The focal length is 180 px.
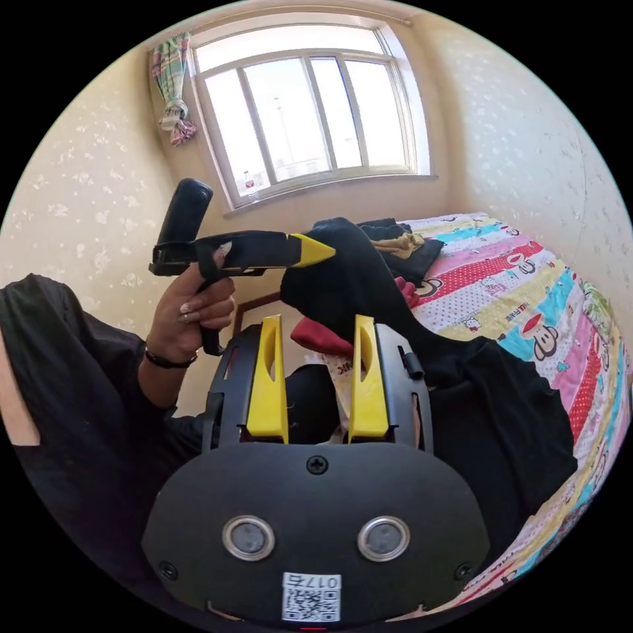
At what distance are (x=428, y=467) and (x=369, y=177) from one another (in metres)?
1.76

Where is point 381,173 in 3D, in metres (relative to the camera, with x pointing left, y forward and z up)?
(-0.563, 1.247, 1.305)

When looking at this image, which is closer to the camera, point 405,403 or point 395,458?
point 395,458

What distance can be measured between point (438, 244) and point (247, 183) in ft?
4.72

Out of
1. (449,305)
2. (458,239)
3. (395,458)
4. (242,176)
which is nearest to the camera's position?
(395,458)

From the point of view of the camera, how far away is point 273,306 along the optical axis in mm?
1891

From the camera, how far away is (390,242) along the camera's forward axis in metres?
0.63

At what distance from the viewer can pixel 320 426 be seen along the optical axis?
15.28 inches

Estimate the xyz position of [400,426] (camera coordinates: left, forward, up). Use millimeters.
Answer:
(-31, 59, -39)

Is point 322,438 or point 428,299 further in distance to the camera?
point 428,299

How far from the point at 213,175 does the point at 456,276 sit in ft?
5.46

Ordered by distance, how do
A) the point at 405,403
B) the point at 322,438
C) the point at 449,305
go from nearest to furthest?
the point at 405,403 → the point at 322,438 → the point at 449,305

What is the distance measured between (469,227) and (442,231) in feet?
0.99

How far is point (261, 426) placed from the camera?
6.0 cm

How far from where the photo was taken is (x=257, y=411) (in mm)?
65

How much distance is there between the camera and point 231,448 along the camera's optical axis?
0.153ft

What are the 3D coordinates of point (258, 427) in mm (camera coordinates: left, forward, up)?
(21, 60, -38)

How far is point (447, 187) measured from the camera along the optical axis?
1281 millimetres

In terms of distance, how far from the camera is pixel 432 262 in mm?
675

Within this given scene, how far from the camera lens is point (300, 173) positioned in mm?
1263

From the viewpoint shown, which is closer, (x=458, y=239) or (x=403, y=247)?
(x=403, y=247)

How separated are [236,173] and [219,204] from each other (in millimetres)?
301

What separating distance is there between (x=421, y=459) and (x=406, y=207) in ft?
6.31
